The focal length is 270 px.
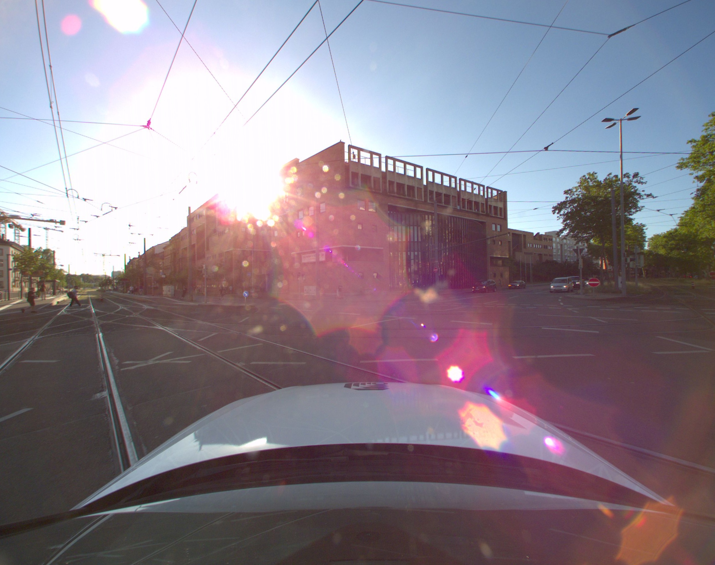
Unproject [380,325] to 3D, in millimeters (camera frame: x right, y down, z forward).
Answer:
(626, 1544, 9320)

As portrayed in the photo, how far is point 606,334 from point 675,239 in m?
83.3

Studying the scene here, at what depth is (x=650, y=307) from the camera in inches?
509

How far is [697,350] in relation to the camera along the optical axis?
534 cm

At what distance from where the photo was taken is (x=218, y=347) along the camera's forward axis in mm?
6647

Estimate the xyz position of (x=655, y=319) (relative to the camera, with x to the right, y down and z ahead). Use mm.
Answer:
(10434, 1342, 9519)

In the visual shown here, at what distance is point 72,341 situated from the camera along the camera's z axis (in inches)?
309

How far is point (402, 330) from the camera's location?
8.25 metres

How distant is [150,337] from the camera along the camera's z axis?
26.8 feet

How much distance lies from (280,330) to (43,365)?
5.12 meters

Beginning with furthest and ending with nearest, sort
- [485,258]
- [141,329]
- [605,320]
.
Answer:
1. [485,258]
2. [141,329]
3. [605,320]

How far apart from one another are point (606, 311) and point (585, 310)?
2.34 ft

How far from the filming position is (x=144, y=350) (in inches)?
255

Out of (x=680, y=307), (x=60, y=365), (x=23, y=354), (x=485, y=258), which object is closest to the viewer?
(x=60, y=365)

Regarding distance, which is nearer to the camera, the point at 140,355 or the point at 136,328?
the point at 140,355

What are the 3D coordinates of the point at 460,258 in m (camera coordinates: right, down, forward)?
(15.75, -3.59, 42.92)

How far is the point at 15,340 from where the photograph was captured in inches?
327

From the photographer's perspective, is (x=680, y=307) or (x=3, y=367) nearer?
(x=3, y=367)

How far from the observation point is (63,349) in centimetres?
685

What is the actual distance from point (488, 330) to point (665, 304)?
13.4 meters

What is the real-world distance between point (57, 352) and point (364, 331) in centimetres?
769

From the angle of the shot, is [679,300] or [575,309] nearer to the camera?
[575,309]

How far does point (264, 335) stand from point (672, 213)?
2518cm
